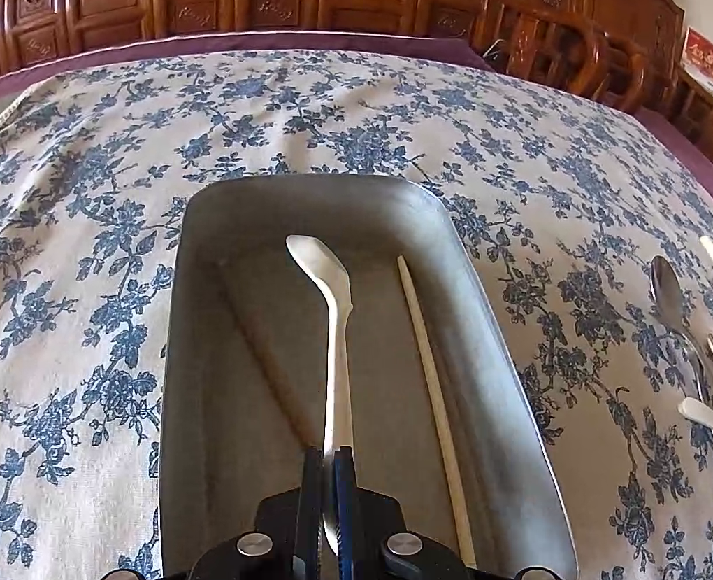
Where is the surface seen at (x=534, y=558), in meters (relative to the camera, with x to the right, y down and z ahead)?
(0.066, 0.092, 0.122)

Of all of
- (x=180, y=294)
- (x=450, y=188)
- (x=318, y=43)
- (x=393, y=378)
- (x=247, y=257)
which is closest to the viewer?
(x=180, y=294)

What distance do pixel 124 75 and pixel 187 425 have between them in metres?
0.500

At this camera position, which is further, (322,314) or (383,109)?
(383,109)

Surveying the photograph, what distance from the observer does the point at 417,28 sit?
41.57 inches

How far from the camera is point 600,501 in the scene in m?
0.168

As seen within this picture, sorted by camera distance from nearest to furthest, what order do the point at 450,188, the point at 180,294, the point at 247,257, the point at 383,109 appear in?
the point at 180,294
the point at 247,257
the point at 450,188
the point at 383,109

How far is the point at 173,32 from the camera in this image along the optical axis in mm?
956

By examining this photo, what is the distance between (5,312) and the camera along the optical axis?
19.3 centimetres

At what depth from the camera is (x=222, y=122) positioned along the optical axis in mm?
351

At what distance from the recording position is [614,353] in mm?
232

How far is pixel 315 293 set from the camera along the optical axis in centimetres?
22.6

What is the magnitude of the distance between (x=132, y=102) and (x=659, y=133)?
123.7cm

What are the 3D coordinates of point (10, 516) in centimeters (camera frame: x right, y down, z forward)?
(-15.2, 9.3, 12.2)

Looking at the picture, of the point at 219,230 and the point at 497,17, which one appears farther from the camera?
the point at 497,17

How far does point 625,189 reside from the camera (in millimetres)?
396

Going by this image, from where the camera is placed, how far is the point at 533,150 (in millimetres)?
401

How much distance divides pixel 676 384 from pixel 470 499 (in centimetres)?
18.2

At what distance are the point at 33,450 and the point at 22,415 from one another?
0.072 ft

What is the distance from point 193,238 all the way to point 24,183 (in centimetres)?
23.4

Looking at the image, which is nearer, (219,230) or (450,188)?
(219,230)

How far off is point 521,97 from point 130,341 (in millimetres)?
554

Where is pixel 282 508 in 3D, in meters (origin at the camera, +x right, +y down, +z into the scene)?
(-0.016, 0.049, 0.086)
